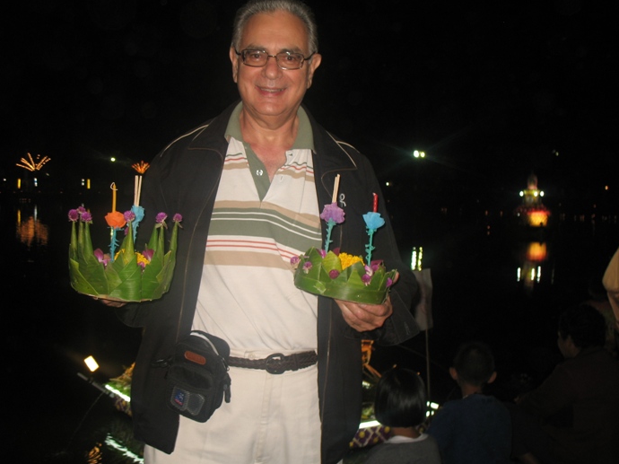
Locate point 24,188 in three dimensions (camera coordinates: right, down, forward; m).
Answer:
(-37.15, -5.62, 71.88)

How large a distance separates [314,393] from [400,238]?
88.9ft

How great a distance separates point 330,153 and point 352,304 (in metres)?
0.60

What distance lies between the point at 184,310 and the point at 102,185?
253 ft

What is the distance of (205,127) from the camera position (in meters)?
2.06

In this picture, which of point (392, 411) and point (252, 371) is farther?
point (392, 411)

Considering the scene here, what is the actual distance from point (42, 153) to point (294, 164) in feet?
236

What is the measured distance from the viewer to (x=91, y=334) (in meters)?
9.48

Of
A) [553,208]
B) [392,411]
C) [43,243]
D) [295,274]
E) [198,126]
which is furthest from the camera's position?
[553,208]

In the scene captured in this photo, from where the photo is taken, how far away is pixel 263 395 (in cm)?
183

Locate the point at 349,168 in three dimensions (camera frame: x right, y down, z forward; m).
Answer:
(0.15, -0.24, 2.08)

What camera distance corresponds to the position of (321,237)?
6.49 ft

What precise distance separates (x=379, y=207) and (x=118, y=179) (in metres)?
63.8

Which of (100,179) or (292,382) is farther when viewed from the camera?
(100,179)

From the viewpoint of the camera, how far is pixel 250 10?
2011 millimetres

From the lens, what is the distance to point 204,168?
194 centimetres

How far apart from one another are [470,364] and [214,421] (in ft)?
8.17

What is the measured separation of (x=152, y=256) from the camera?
174 centimetres

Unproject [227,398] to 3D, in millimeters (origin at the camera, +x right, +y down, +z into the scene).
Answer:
(-269, 543, 1821)

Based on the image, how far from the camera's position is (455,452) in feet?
11.3

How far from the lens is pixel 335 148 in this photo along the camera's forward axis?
2.12 metres

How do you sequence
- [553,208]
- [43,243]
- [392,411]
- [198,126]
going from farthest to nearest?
1. [553,208]
2. [43,243]
3. [392,411]
4. [198,126]
